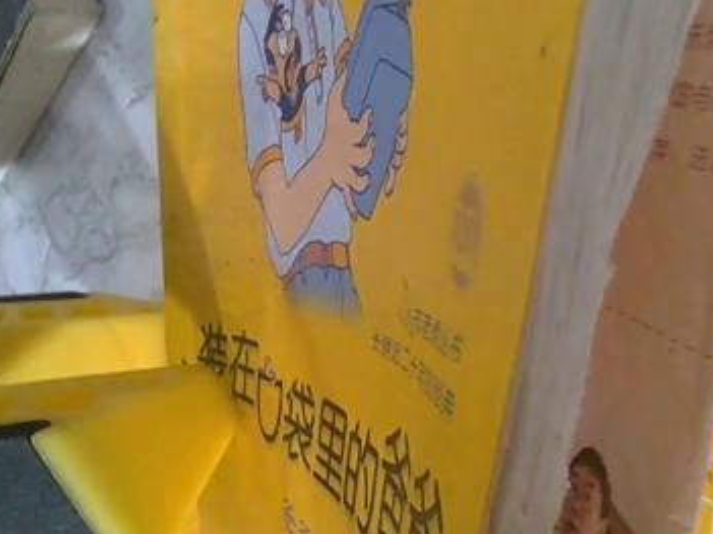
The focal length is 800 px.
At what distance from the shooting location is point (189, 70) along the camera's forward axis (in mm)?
161

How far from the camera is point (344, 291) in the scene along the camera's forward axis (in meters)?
0.108

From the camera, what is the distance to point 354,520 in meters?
0.104

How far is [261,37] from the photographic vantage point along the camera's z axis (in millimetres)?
133

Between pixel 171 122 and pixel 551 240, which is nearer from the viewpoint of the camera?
pixel 551 240

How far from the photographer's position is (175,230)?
17.4cm

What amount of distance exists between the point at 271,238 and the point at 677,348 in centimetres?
6.7

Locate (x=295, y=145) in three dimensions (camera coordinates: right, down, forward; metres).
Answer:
(-0.009, -0.018, 0.123)

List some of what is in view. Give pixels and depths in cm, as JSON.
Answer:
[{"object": "yellow book", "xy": [380, 141], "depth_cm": 9.7}]

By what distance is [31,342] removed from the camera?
18.8 cm

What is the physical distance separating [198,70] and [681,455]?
0.363 ft

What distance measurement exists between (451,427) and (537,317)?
0.67 inches

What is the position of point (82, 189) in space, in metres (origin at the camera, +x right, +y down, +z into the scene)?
(-0.076, -0.021, 0.236)

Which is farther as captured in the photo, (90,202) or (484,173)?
(90,202)

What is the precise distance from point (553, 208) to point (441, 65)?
2.4 centimetres

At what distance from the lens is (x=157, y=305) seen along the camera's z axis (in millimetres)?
199

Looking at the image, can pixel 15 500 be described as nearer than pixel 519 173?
No

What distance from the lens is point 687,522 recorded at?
3.89 inches
